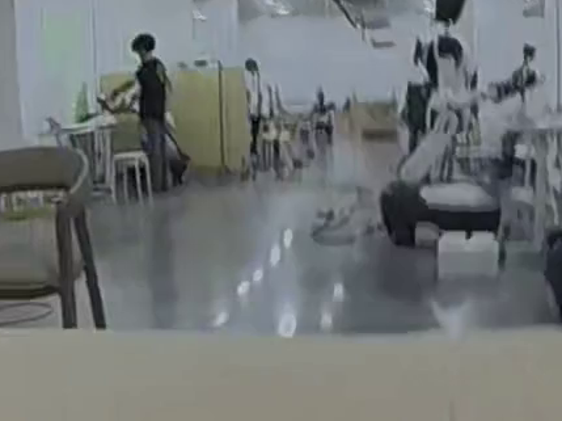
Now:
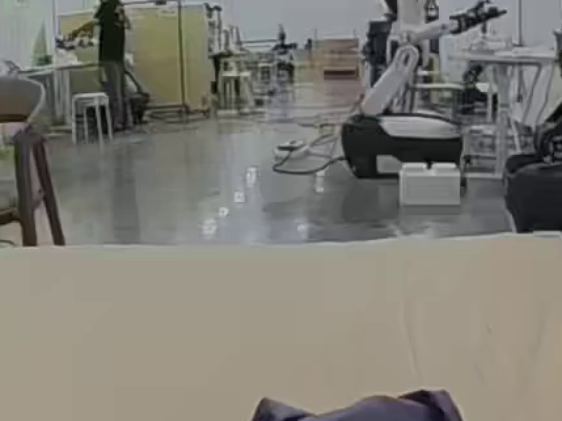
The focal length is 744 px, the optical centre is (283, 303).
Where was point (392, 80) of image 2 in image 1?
[431, 148]
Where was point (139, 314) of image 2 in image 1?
[180, 414]
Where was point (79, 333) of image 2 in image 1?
out of view
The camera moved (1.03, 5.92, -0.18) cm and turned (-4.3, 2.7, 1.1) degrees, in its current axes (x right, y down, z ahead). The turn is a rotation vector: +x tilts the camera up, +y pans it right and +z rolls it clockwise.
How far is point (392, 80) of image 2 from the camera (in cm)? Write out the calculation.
Match in image 1: (431, 148)
Lens distortion: too large to triangulate
Depth by eye ≈ 425.8 cm
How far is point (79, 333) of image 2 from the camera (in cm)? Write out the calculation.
Match in image 1: out of view, so can't triangulate
Depth by eye ≈ 86.5 cm
